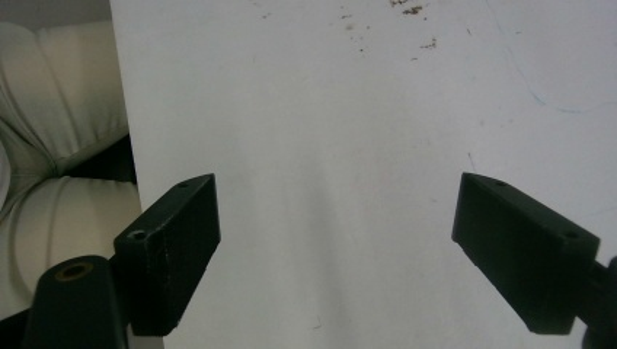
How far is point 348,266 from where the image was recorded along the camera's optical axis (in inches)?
8.38

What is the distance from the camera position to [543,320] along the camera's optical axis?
0.229 feet

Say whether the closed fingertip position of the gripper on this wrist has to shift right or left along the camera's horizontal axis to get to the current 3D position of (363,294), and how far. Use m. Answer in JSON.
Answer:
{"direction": "right", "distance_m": 0.028}

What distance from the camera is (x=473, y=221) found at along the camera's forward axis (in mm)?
91

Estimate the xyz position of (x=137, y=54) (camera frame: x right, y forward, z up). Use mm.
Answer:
(-134, 248, 95)

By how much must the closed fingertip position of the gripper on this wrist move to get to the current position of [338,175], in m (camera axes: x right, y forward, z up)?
(0.013, 0.113, 0.008)

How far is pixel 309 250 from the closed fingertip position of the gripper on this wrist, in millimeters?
112

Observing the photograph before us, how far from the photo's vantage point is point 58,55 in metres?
0.379

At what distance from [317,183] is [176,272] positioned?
0.508ft

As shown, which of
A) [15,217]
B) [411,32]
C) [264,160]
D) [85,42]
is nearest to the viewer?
[264,160]

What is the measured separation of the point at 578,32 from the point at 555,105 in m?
0.067

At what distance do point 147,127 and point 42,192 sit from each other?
0.760 ft

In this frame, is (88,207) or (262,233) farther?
(88,207)

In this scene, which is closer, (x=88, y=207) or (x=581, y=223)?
(x=581, y=223)

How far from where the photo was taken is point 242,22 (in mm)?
253

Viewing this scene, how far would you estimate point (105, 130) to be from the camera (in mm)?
427

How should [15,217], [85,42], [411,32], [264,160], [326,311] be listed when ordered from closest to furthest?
[326,311]
[264,160]
[411,32]
[15,217]
[85,42]

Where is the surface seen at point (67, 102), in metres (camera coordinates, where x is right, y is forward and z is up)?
(-0.296, 0.387, 0.090)

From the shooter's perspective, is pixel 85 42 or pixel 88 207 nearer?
pixel 88 207

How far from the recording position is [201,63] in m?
0.245

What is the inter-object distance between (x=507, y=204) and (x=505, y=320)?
17.4 cm

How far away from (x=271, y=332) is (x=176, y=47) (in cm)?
22.3

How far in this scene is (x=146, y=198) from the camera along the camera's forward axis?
0.223 metres

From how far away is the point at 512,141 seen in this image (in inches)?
9.05

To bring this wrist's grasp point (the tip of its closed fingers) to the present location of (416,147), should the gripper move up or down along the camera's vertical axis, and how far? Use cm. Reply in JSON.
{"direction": "up", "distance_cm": 2.8}

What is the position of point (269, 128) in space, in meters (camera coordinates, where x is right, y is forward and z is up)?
(-0.027, 0.233, 0.034)

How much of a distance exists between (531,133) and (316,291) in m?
0.194
